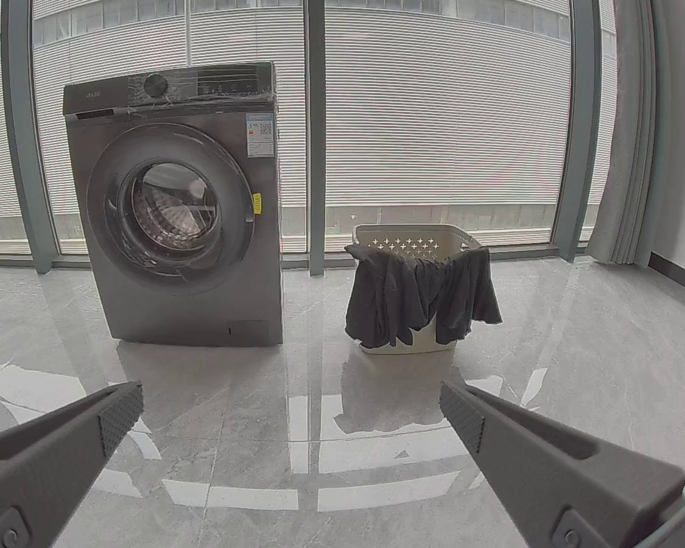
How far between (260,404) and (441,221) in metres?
1.262

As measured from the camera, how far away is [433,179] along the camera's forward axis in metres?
1.516

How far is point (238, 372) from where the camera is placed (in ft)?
2.912

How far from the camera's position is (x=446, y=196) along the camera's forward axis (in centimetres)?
157.2

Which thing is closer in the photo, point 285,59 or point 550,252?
point 285,59

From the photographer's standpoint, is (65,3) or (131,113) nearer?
(131,113)

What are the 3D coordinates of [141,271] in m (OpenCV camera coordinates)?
(-0.576, 0.008, 0.800)

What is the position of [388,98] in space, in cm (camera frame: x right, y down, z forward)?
(22.9, -77.9, 129.6)

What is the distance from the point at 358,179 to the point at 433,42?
738 mm

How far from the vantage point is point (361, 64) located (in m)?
1.205

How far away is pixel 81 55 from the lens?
92.4 centimetres

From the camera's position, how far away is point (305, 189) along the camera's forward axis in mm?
1413

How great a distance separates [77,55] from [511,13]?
2.157m

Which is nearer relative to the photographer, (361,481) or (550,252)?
(361,481)

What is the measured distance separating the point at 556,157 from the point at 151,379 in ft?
7.103

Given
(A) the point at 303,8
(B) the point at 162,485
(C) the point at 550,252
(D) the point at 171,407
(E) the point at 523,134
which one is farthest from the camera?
(C) the point at 550,252

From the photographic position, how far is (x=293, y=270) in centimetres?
150.7

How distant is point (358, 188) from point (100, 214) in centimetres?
110.3

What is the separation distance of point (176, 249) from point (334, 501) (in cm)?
76.5

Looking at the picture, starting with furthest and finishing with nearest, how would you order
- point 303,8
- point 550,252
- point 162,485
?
point 550,252
point 303,8
point 162,485

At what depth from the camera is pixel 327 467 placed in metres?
0.656

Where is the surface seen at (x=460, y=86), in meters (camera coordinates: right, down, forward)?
(0.596, -0.861, 1.325)

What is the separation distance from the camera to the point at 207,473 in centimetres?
59.8
